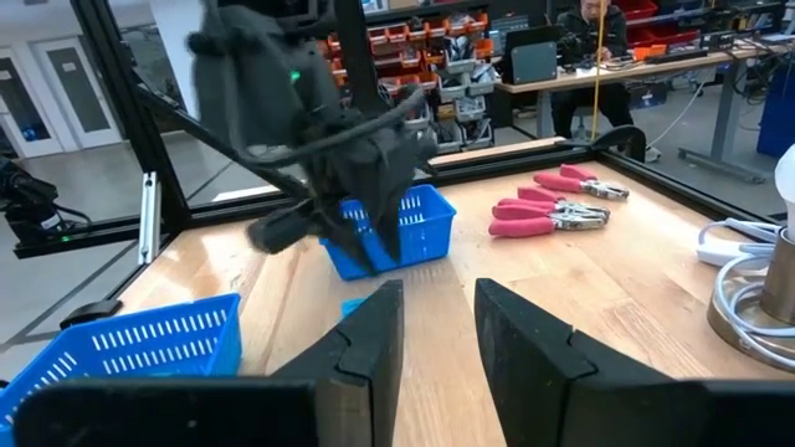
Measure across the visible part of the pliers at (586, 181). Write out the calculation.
Real span ≈ 12.1 cm
Endpoints: (539, 173), (625, 188)
Span in the image = √((625 - 539)² + (188 - 173)²) = 87 px
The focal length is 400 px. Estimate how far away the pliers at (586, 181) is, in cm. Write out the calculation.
Distance = focal length · real span / span in the image = 400 · 12.1 / 87 = 55.6 cm
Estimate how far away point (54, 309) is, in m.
2.192
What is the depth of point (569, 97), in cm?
245.2
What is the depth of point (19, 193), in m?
0.635
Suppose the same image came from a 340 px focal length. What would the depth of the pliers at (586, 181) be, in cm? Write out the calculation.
Distance = focal length · real span / span in the image = 340 · 12.1 / 87 = 47.3 cm
